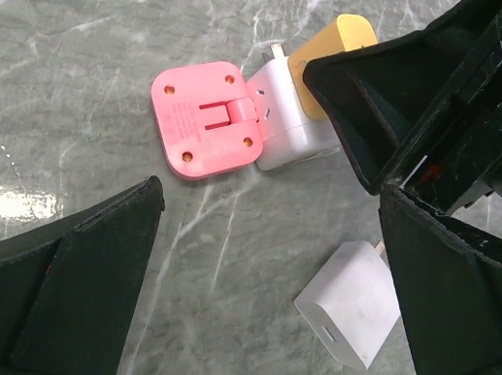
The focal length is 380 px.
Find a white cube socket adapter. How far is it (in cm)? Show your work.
Position in the image: (350, 304)
Endpoints: (317, 272), (389, 331)
Apparent span = √((389 − 317)² + (331 − 272)²) = 93 px
Real span ≈ 5.7 cm
Distance = focal length × real span / apparent span = 380 × 5.7 / 93 = 23.3 cm
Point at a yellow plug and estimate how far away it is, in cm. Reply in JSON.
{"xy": [348, 33], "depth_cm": 18.9}
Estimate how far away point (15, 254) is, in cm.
7.6
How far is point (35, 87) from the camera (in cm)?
19.7
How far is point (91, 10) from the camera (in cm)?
22.4
